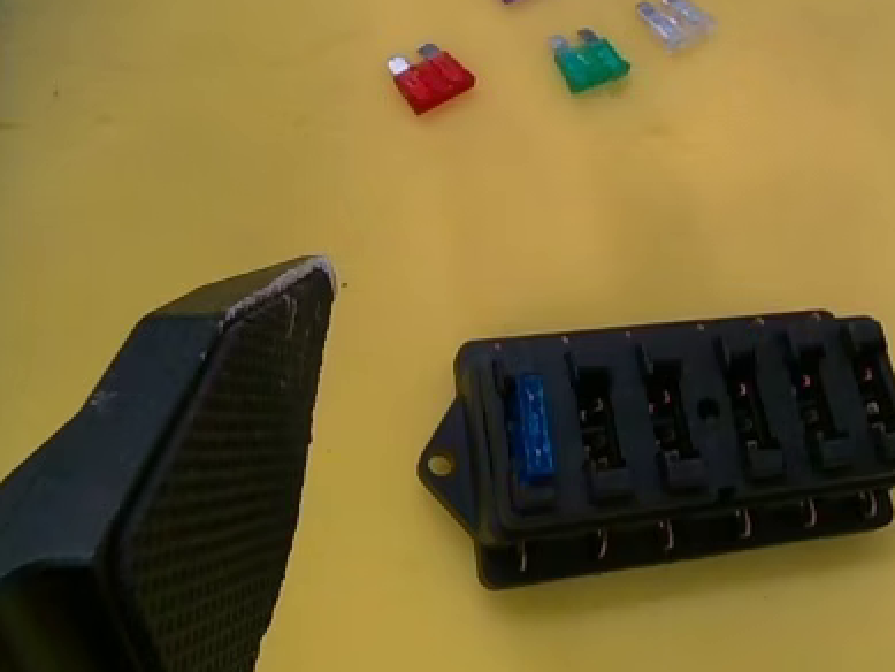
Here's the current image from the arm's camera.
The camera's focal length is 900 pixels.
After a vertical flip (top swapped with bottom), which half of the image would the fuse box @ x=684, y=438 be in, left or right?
right
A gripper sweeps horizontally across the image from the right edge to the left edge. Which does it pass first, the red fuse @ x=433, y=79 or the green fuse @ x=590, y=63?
the green fuse
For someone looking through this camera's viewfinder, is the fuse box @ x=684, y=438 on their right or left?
right
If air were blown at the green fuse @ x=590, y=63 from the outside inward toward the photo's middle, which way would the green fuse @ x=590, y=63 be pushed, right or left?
left
